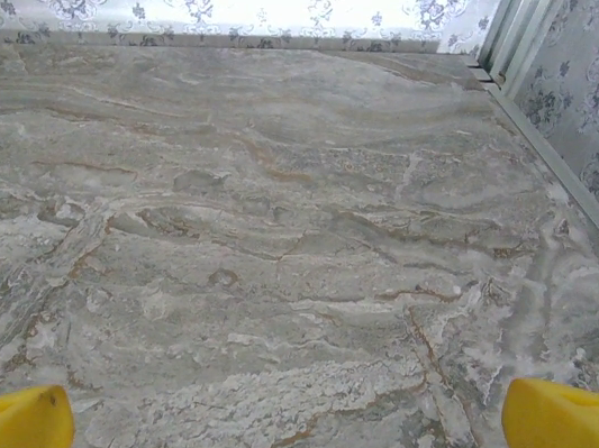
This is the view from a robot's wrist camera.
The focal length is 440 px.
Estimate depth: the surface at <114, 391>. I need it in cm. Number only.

17.9

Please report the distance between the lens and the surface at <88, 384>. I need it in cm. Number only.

18.0

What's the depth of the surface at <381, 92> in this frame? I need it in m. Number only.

0.376

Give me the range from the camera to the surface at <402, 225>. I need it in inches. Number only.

10.5

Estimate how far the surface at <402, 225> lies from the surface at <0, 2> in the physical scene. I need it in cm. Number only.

40.7

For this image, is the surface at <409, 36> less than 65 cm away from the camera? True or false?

True

